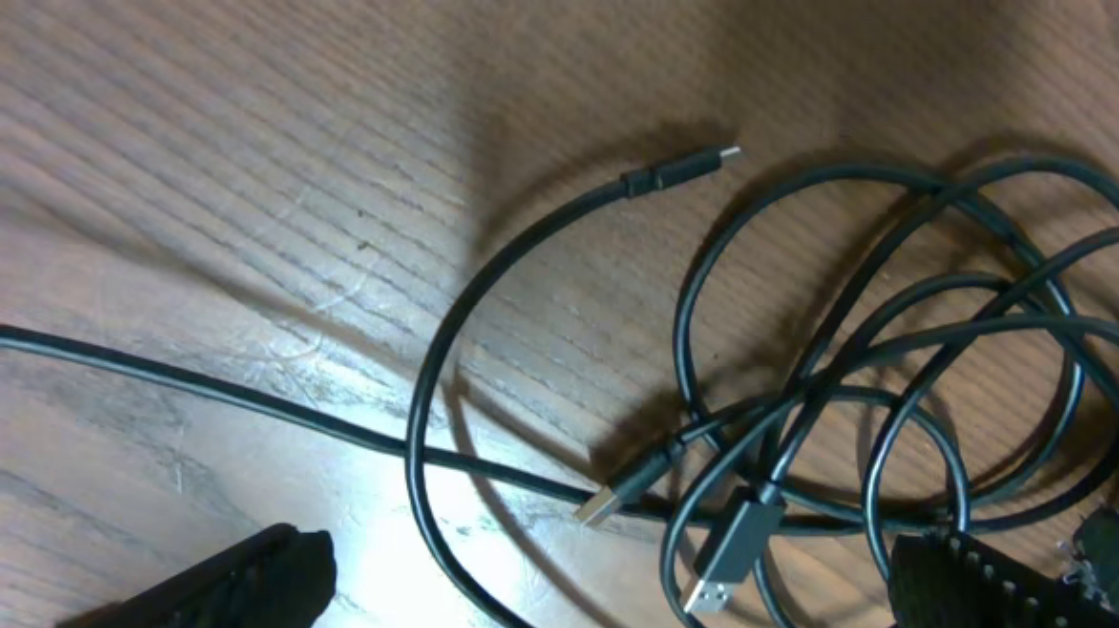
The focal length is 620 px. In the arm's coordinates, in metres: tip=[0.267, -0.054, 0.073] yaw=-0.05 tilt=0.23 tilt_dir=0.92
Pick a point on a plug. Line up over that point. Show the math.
Plug: pixel (736, 543)
Where the gripper would land: (573, 386)
Error right in the picture ~ 0.044 m
Error up in the picture ~ -0.042 m
Picture right, in the arm's axes = (cos(yaw), sin(yaw)) = (cos(-0.05), sin(-0.05)) = (0.999, -0.050)
Picture up, in the arm's axes = (-sin(yaw), cos(yaw)) = (0.050, 0.999)
Move = error right * picture right + error up * picture up = 0.044 * (0.999, -0.050) + (-0.042) * (0.050, 0.999) = (0.042, -0.044) m
Target = tip + move = (0.267, -0.054) + (0.042, -0.044) = (0.309, -0.098) m
Distance to move = sqrt(0.042**2 + (-0.044)**2) = 0.061 m
Already lined up (within 0.02 m)? 0.061 >= 0.02, so no
